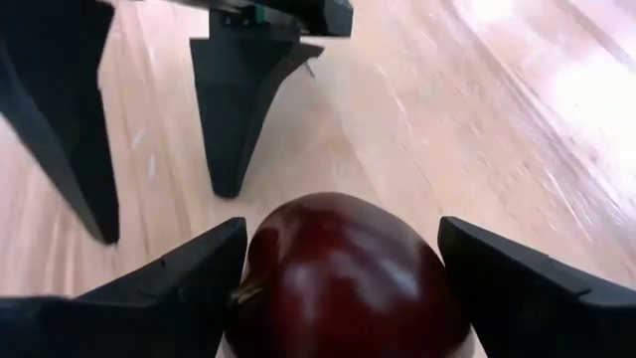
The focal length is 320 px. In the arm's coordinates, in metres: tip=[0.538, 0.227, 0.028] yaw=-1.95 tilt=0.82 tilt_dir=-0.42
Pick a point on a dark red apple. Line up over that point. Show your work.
Dark red apple: pixel (343, 294)
Spot straight below the gripper: (348, 230)
Offset right in the image ≈ -0.005 m
Offset up in the image ≈ -0.023 m
Image right, in the arm's axes = (cos(yaw), sin(yaw)) = (cos(-1.95), sin(-1.95)) = (-0.370, -0.929)
Image up, in the arm's axes = (-sin(yaw), cos(yaw)) = (0.929, -0.370)
Move = offset right × image right + offset up × image up = -0.005 × (-0.370, -0.929) + (-0.023) × (0.929, -0.370) = (-0.020, 0.013) m
Target = tip + move = (0.538, 0.227) + (-0.020, 0.013) = (0.518, 0.240) m
Length of the move = √((-0.020)² + 0.013²) = 0.024 m
Already lined up (within 0.02 m)? 0.024 ≥ 0.02, so no
